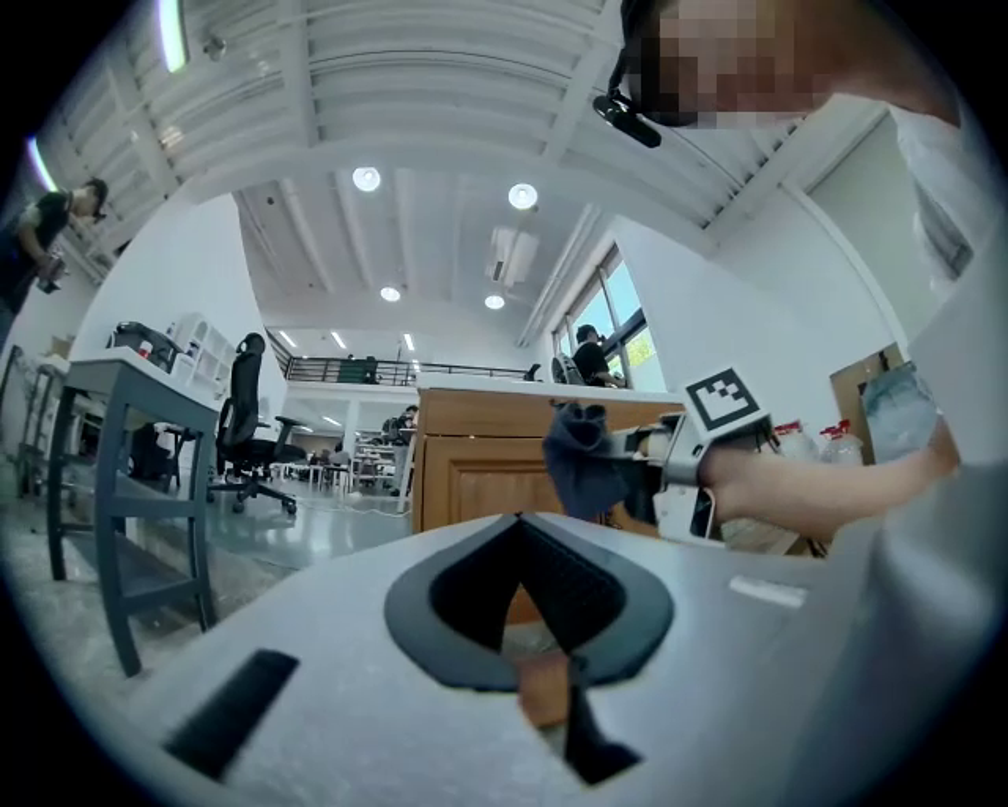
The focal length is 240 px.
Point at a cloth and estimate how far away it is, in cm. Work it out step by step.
Pixel: (589, 486)
Edge pixels: (564, 404), (598, 514)
Size in pixels = √((598 − 564)² + (514 − 404)²) = 115 px
Real size ≈ 13.0 cm
Distance from the camera = focal length × real size / size in pixels = 240 × 13.0 / 115 = 27.1 cm
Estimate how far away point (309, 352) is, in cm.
652.7
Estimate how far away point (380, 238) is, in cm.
517.5
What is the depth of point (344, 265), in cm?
578.9
